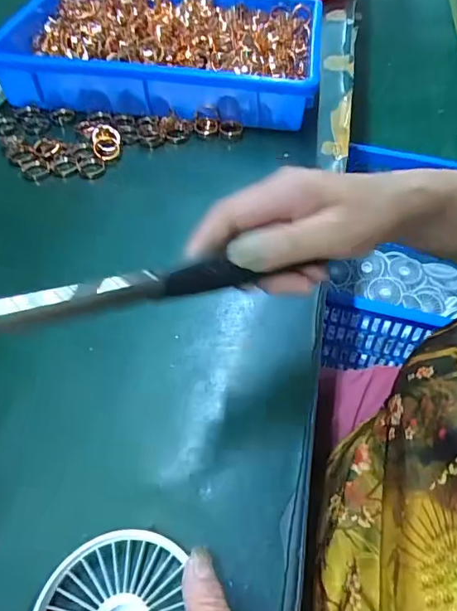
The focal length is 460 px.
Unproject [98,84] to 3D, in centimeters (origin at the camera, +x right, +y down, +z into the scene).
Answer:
(-13.6, -23.1, 49.6)

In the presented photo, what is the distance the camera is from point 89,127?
497 mm

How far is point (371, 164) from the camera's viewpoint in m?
1.036

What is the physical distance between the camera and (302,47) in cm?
55.9

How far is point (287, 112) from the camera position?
1.629 feet

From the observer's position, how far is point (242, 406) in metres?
0.332

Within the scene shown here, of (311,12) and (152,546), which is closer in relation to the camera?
(152,546)

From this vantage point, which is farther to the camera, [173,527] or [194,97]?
[194,97]

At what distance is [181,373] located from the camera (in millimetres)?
343

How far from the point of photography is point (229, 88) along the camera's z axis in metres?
0.477

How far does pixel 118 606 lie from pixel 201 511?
65mm

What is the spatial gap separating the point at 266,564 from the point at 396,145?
2099mm

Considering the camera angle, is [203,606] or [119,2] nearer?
[203,606]

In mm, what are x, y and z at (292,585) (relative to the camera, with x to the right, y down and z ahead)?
(37, 160, 263)

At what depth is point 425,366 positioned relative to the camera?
0.829ft

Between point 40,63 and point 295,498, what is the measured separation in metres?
0.480

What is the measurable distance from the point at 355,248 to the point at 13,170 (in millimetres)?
373

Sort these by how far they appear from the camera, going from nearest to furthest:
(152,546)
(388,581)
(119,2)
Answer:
(388,581) → (152,546) → (119,2)

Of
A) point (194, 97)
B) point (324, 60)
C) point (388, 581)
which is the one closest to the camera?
point (388, 581)

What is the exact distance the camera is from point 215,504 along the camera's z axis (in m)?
0.290

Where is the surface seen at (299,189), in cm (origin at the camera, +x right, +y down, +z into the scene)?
(3.7, -6.1, 24.1)

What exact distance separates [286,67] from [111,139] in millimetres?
227

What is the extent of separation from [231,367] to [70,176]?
0.872 feet
